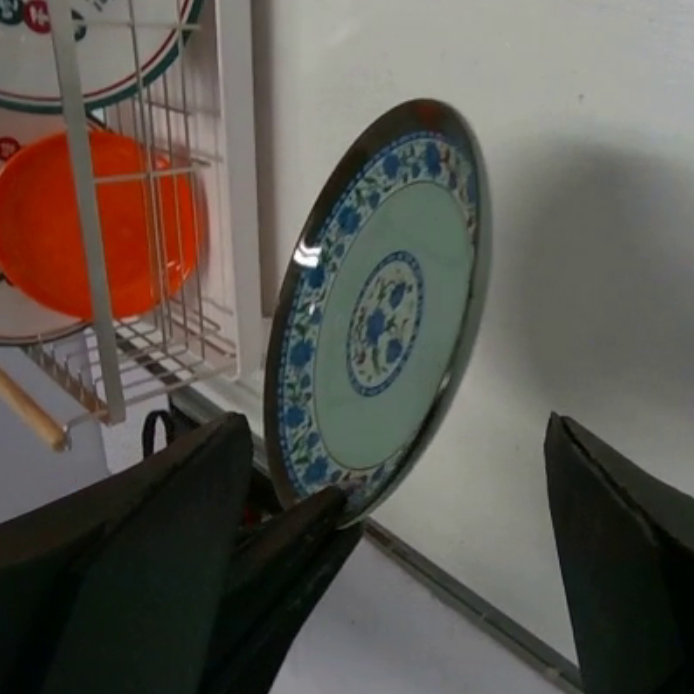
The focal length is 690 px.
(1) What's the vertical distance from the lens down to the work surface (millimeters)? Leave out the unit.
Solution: 312
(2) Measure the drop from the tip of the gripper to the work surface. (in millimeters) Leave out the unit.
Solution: 218
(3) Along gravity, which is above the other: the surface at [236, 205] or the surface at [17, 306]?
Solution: surface at [17, 306]
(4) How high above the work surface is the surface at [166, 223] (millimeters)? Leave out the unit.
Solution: 50
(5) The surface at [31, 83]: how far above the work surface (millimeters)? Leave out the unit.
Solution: 151
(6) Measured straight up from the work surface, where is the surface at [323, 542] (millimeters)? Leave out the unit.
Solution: 206
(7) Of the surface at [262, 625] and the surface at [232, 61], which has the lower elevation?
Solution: surface at [232, 61]
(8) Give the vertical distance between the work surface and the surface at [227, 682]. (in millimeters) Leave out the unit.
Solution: 249
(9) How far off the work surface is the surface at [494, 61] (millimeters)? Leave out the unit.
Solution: 0
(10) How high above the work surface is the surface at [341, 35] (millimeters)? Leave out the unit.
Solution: 0
